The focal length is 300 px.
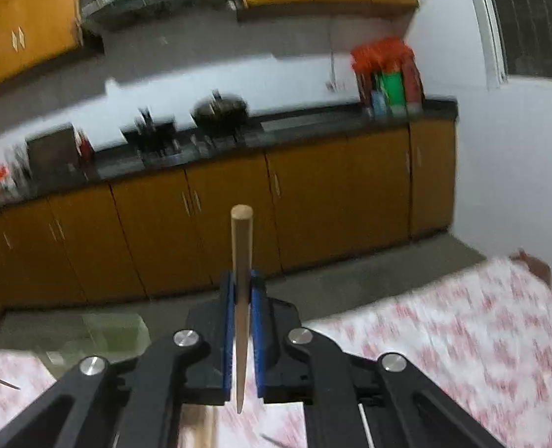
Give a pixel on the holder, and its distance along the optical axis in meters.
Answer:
(110, 334), 0.302 meters

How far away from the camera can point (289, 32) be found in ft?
5.531

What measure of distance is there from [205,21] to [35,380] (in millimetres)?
1969

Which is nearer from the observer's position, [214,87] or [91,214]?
[91,214]

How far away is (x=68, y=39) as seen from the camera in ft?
3.643

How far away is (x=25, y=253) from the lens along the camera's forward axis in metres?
1.298

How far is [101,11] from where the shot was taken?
1.060m

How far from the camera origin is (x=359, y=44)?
1.790 meters

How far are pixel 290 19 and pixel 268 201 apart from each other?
1236mm

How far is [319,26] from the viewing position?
1.701 meters

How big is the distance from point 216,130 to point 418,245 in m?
1.397

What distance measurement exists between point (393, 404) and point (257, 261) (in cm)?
154.7

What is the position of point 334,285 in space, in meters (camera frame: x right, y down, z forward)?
(0.309, 0.327, 1.564)

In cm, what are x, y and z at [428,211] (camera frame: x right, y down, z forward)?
(94.1, -6.1, 170.0)

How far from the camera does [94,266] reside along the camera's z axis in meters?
1.415

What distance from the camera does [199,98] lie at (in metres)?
1.732

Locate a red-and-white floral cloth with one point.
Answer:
(491,342)

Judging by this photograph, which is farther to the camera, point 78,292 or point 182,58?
point 182,58
